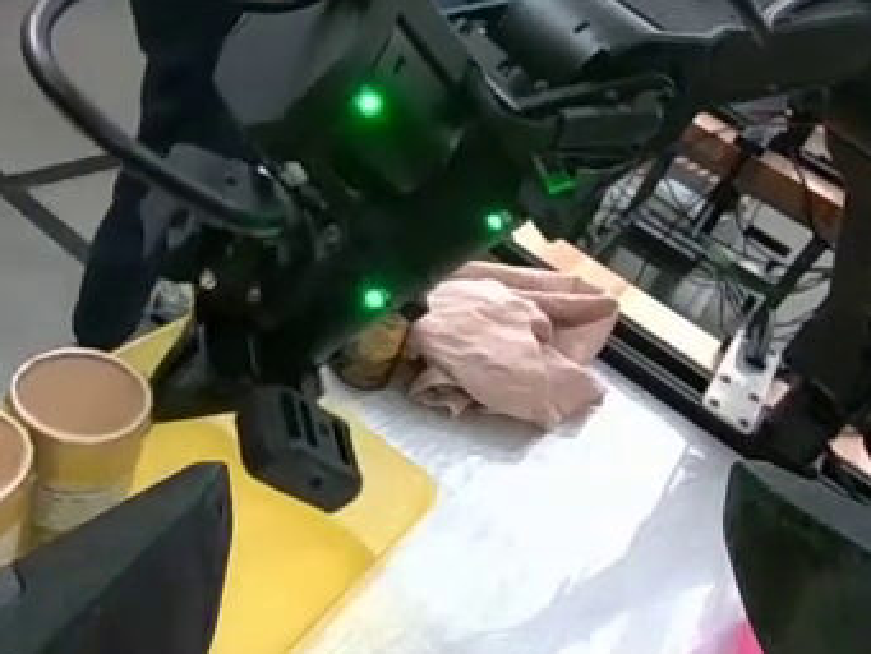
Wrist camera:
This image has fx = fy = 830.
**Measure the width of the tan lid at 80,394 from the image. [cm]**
About 5.6 centimetres.

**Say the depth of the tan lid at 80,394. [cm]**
About 36.4 centimetres.

